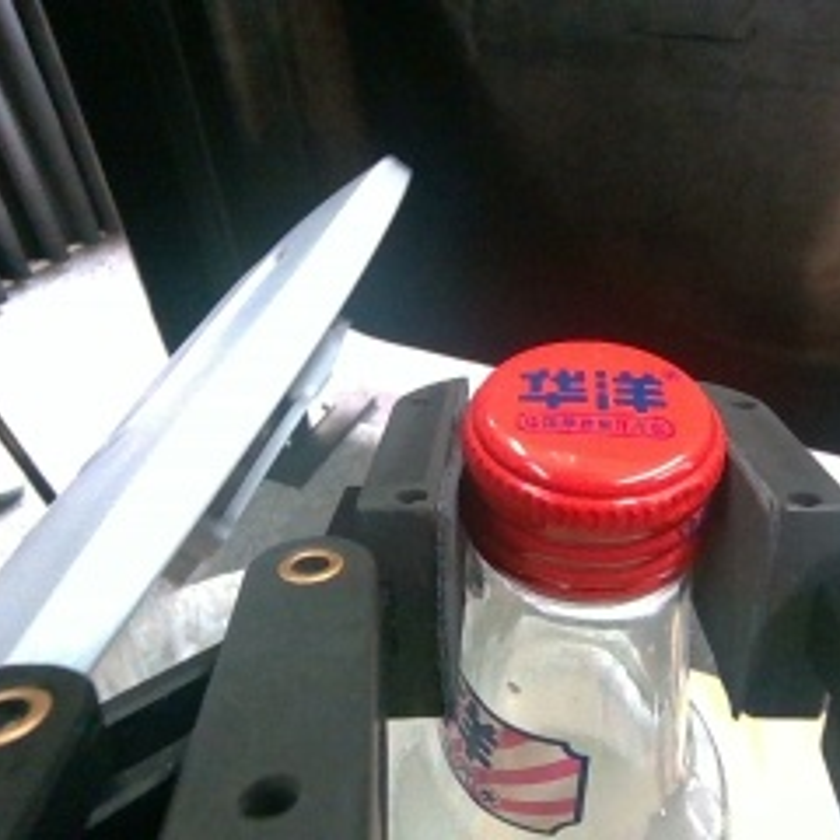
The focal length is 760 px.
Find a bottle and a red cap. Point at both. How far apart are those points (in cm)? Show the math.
Bottle: pixel (568, 750), depth ≈ 9.4 cm
Red cap: pixel (593, 435), depth ≈ 8.9 cm
Difference across the image ≈ 3.9 cm
Depth difference = 9.4 - 8.9 = 0.5 cm
Total distance = √(difference across the image² + depth difference²) = √(3.9² + 0.5²) = 3.9 cm
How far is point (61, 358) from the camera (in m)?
1.818
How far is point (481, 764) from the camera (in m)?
0.100
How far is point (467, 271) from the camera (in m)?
1.325
